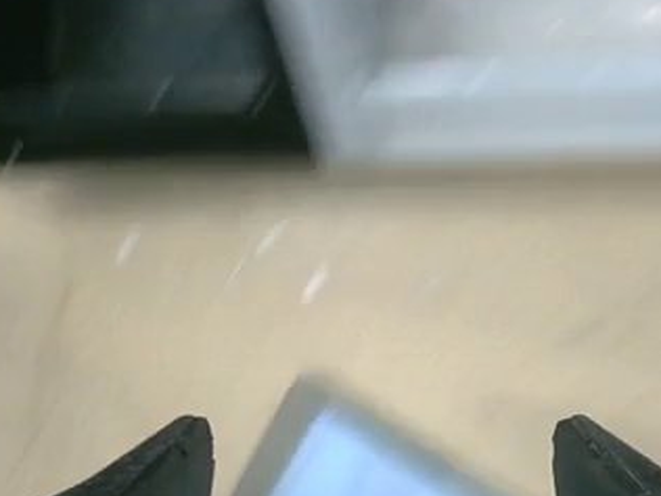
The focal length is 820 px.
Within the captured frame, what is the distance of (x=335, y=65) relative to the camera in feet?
0.721

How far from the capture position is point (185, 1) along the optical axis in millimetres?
288

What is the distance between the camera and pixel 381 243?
0.269 m

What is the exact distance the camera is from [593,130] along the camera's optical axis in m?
0.220

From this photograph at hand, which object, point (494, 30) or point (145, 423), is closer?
point (494, 30)

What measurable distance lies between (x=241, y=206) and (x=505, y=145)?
0.096m

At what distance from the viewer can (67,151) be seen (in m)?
0.270

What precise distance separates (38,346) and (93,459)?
0.046 m

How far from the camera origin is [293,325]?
0.910 ft

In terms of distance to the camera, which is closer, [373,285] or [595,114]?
[595,114]

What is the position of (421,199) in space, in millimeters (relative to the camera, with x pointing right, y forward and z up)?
(29, 266, 15)

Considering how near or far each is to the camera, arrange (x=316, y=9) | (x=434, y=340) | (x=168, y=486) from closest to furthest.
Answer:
(x=168, y=486), (x=316, y=9), (x=434, y=340)

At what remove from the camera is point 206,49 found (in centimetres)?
28.5

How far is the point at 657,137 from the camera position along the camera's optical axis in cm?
21.7

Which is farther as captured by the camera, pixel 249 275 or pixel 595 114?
pixel 249 275

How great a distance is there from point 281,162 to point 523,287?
9.0cm

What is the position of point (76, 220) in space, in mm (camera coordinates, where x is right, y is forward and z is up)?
(-90, 303, 9)

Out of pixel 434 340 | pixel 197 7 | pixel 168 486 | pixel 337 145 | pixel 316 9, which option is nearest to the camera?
pixel 168 486

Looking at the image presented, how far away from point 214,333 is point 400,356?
0.066 meters

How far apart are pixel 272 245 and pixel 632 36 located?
0.130m

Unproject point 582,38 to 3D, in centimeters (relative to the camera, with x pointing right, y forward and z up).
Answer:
(7.5, 24.9, 6.2)

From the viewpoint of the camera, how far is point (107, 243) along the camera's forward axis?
0.299 m

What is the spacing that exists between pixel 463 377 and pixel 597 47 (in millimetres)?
108
